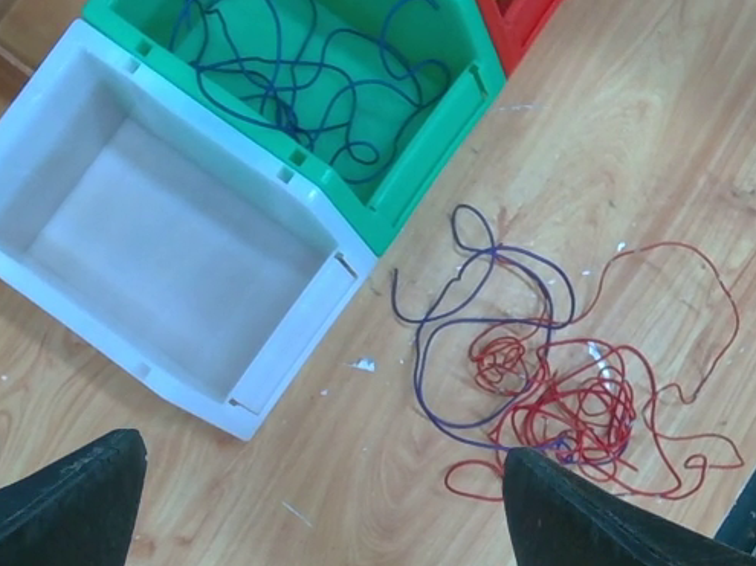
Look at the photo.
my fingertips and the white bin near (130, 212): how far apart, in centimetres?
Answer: About 27.9 centimetres.
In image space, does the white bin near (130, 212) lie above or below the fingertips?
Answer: Above.
